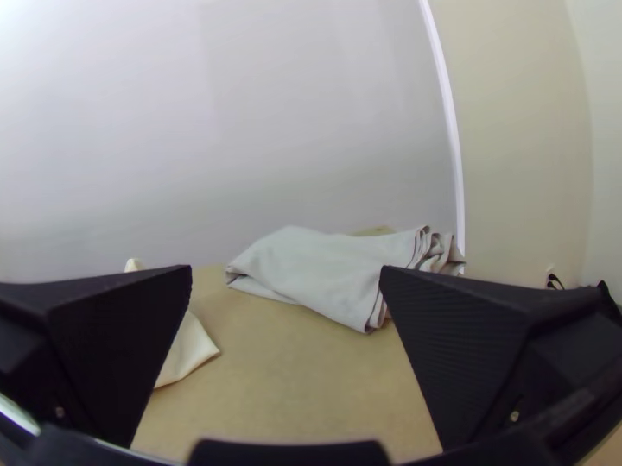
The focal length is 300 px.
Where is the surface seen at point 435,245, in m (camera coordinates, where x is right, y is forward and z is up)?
(0.160, 0.359, -0.019)

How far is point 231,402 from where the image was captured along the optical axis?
0.759 feet

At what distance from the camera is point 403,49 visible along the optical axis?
58.3cm

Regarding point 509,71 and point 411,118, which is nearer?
point 509,71

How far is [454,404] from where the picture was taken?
64 millimetres

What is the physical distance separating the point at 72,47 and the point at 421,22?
868mm

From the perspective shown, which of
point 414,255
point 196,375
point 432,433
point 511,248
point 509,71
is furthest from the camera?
point 511,248

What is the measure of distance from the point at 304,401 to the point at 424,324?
0.192 metres

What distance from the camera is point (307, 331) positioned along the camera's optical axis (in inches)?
12.64

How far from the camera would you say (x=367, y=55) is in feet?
1.882

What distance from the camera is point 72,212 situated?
0.542 meters

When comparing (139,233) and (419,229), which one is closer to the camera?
(419,229)

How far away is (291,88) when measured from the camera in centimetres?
56.7

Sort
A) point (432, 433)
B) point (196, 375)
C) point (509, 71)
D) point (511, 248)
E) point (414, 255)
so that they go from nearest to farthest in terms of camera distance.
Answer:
point (432, 433), point (196, 375), point (414, 255), point (509, 71), point (511, 248)

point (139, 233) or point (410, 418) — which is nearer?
point (410, 418)

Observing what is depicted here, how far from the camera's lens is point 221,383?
256mm

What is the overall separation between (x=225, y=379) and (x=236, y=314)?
0.405ft

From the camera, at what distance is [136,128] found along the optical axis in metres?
0.524

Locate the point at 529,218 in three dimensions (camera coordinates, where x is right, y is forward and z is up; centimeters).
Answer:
(51.1, 55.4, 1.5)

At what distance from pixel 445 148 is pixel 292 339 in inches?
23.92

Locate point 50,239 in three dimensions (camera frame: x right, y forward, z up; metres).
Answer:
(-0.663, 0.545, -0.042)

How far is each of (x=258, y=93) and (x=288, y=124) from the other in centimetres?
9.2

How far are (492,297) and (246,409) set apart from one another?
0.781 feet
